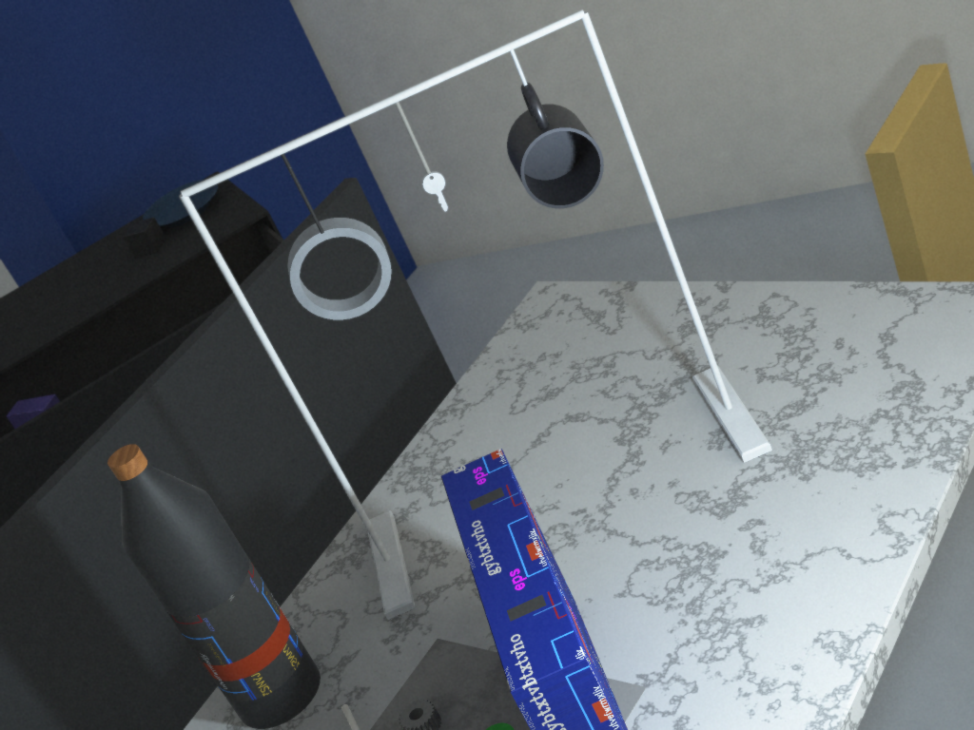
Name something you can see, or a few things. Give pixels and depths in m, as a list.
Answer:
- box (528,603): 1.131 m

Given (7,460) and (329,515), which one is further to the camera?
(7,460)

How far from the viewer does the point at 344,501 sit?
6.510ft

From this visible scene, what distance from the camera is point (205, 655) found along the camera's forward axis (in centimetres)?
137.9

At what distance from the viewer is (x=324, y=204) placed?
1948 millimetres

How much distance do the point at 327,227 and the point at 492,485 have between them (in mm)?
287

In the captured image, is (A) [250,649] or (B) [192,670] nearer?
(A) [250,649]

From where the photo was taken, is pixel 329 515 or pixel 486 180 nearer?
pixel 329 515

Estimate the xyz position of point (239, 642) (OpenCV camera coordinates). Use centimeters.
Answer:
(-22.6, 25.3, 136.8)

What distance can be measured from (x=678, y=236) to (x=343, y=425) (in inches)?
72.12

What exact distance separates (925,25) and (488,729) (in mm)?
2509

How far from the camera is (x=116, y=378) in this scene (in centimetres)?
253.8

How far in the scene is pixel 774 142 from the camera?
3.51 metres

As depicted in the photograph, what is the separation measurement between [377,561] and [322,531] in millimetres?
415

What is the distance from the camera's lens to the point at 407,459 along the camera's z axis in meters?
1.70

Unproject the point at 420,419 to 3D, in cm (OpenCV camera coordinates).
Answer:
(-9.3, 7.7, 210.2)

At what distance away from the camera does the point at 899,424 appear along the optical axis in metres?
1.44

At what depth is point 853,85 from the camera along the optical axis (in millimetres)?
3372
